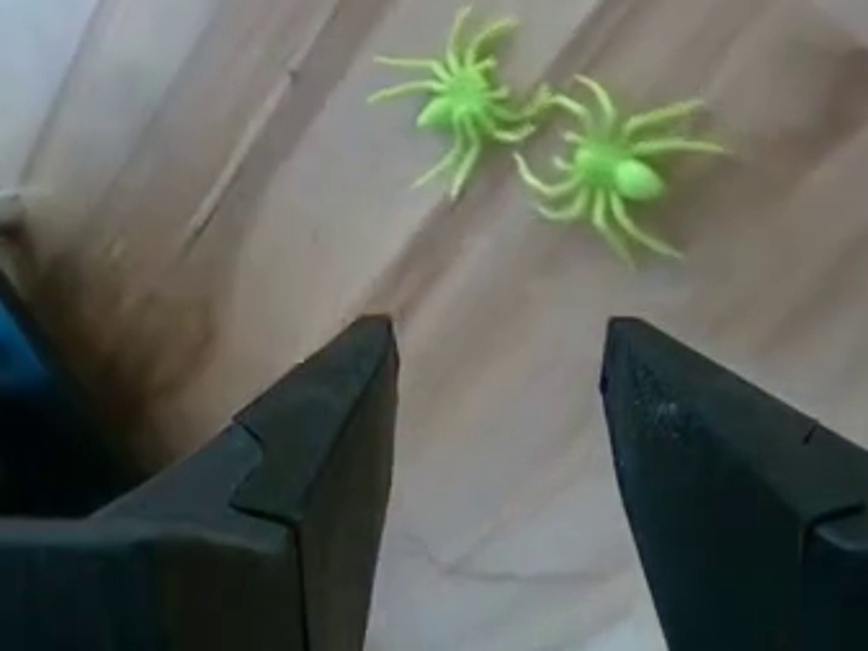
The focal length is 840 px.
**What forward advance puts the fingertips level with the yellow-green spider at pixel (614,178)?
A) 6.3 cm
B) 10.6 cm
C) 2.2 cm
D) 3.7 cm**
D

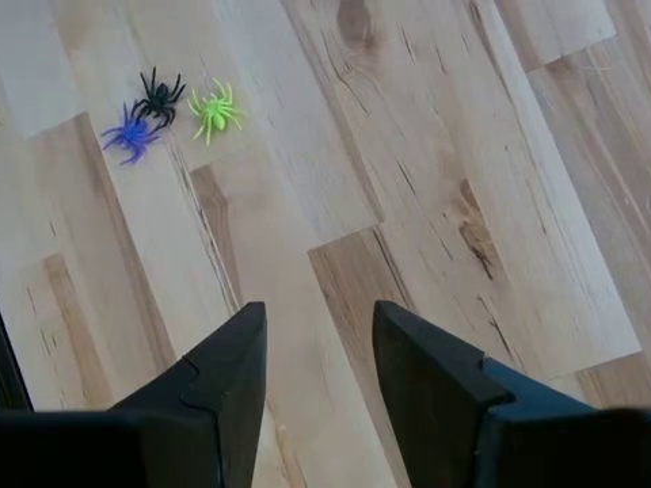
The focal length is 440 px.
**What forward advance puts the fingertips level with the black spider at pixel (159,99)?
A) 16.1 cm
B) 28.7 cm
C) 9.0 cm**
A

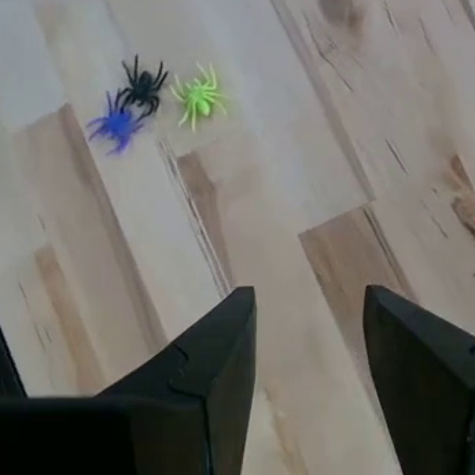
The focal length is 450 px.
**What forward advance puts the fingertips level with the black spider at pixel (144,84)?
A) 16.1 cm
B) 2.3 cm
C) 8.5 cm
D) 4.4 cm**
A

